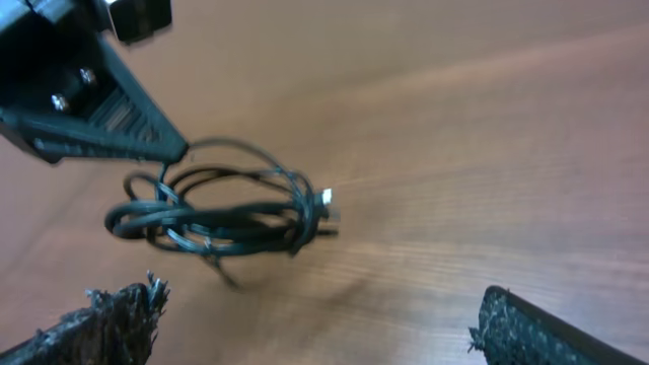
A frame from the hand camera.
Along the viewing direction, how far away is the point at (74, 156)?
[a] 97 mm
[b] 193 mm
[b]
Along the viewing direction, how far away is the point at (367, 295)?
[a] 363 mm
[b] 177 mm
[c] 746 mm
[d] 86 mm
[a]
Along the viewing direction, how far away is the point at (348, 184)?
[a] 491 mm
[b] 689 mm
[a]
Along the viewing direction, how far away is the point at (461, 189)?
[a] 403 mm
[b] 178 mm
[c] 268 mm
[d] 118 mm
[a]
